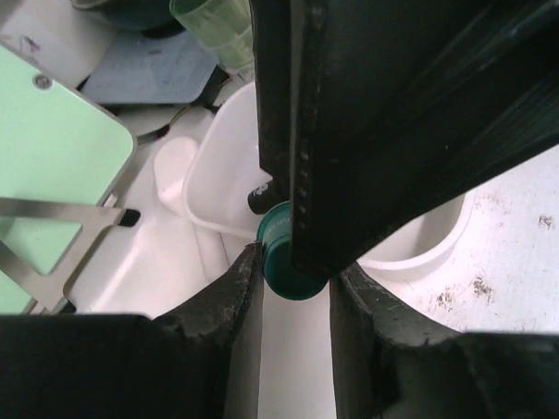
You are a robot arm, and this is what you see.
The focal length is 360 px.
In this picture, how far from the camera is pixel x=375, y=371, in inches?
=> 2.8 in
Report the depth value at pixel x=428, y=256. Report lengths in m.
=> 0.219 m
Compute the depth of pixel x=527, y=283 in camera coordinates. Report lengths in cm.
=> 23.9 cm
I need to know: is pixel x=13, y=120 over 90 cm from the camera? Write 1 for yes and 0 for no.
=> 0
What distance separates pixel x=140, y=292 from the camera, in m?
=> 0.394 m
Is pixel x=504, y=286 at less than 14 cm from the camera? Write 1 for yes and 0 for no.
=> 0
